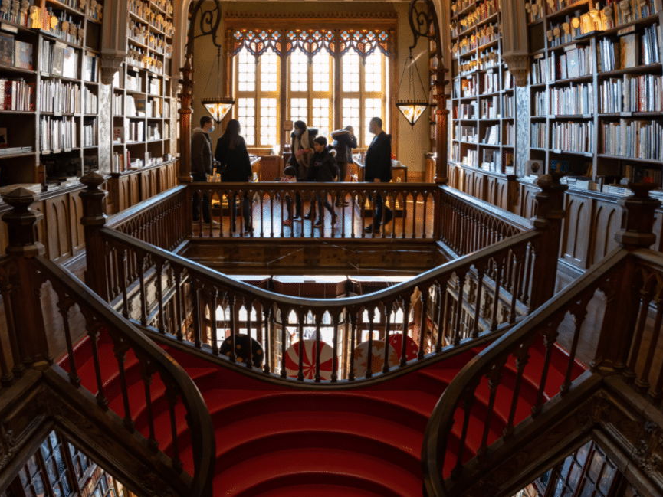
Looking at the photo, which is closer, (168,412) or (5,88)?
(168,412)

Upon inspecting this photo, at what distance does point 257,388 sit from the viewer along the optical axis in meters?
4.10

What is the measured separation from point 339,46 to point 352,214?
8.57 meters

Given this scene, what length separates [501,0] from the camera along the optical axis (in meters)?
7.73

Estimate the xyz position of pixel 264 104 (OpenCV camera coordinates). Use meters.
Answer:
(-1.60, -3.41, 13.88)

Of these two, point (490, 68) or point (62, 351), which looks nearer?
point (62, 351)

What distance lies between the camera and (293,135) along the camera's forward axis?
8150mm

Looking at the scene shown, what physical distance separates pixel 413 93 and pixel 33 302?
11.8 m

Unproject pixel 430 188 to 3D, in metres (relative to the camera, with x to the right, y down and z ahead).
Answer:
(1.15, -0.70, 6.89)

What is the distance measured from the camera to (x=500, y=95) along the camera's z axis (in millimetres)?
8854

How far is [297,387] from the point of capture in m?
4.01

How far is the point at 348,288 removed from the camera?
6789mm

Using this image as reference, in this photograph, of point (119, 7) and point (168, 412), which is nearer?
point (168, 412)

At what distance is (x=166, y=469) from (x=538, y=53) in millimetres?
6689

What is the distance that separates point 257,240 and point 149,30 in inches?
189

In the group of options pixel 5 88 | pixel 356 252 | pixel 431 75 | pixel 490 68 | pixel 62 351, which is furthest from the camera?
pixel 431 75

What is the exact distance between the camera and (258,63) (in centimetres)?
1366

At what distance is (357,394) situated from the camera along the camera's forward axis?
13.3ft

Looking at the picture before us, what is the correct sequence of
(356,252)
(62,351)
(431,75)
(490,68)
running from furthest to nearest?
(431,75) → (490,68) → (356,252) → (62,351)

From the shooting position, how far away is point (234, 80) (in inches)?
538

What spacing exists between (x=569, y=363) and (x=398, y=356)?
8.87ft

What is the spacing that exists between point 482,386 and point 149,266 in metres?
3.09

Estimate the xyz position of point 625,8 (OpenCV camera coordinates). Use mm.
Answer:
(2635, -2157, 5372)
